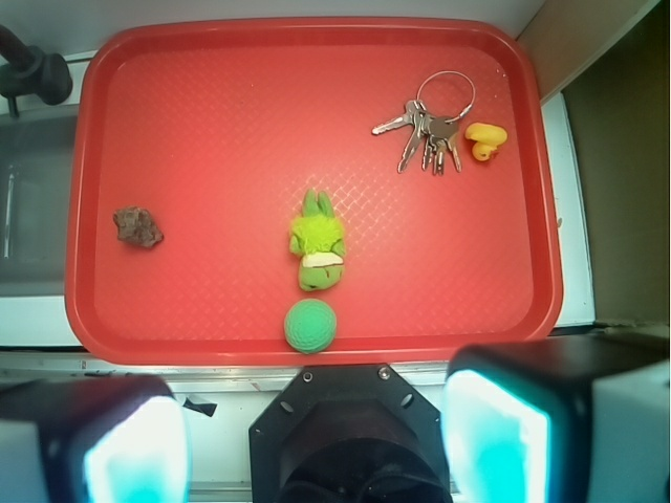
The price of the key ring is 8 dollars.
How far does the teal-green ball at (x=310, y=324) lie from the point of view of this shot? Answer: approx. 0.255 metres
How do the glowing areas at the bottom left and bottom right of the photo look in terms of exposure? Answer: Very bright and overexposed
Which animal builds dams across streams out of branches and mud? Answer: The beaver
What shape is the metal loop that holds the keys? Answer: A round ring
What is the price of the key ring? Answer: The key ring costs 8 dollars.
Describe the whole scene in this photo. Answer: A red tray seen from above holds a brown rock-like lump, a green figure with a fuzzy middle, a green ball, a bunch of keys and a small yellow toy. Dark gripper parts with bright cyan-white glowing areas show along the bottom edge. Pale surfaces surround the tray, with a wooden panel at the upper right.
